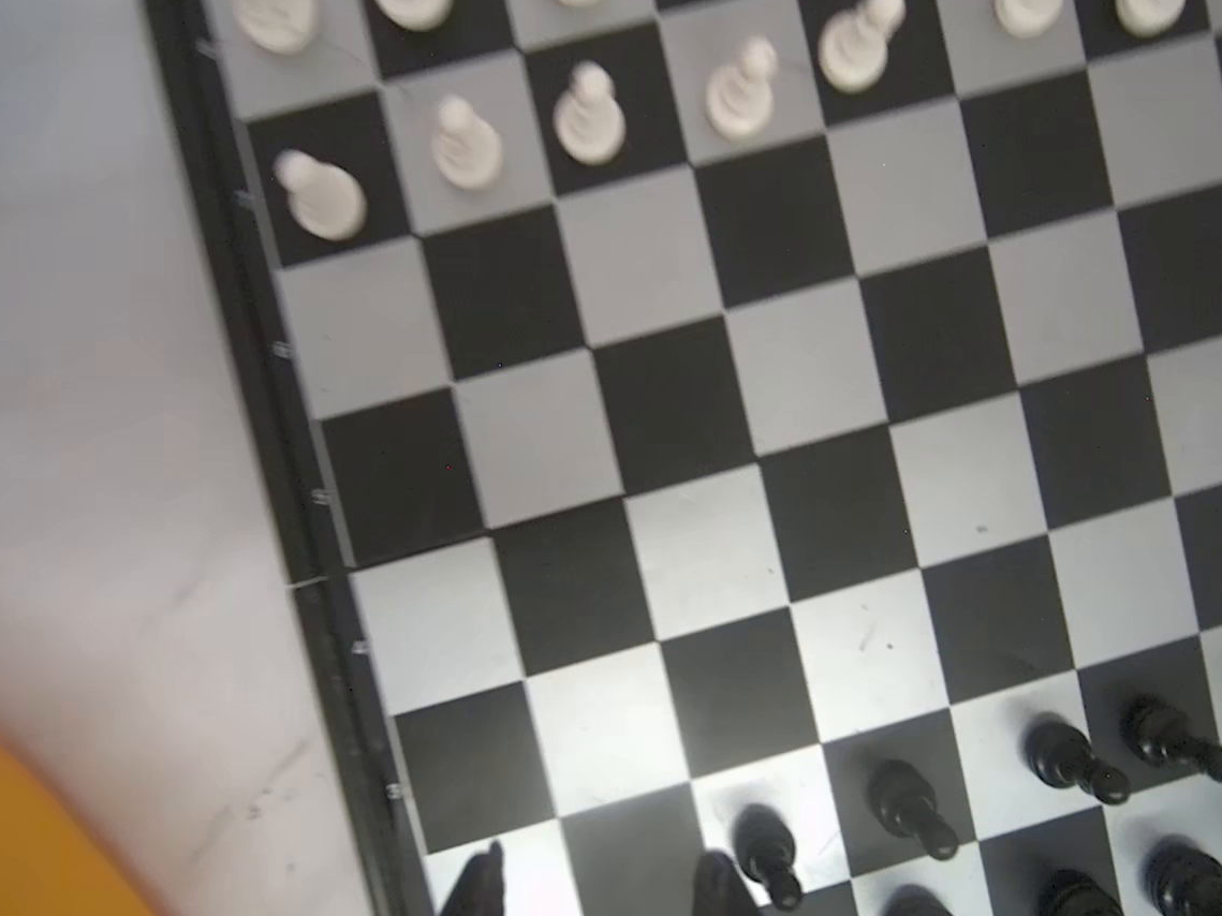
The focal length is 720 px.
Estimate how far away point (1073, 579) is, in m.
0.192
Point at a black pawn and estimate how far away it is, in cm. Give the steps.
Position in the image: (764, 848)
Edges: (750, 805), (785, 911)
Apparent size = √((785 - 750)² + (911 - 805)²) = 112 px
Physical size ≈ 2.6 cm
Depth = focal length × physical size / apparent size = 720 × 2.6 / 112 = 16.7 cm
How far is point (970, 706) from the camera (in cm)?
19.2
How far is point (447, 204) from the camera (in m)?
0.181
